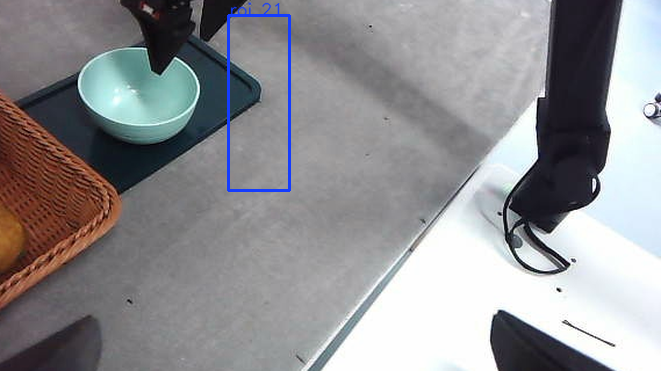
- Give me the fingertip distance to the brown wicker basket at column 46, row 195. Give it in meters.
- 0.440 m
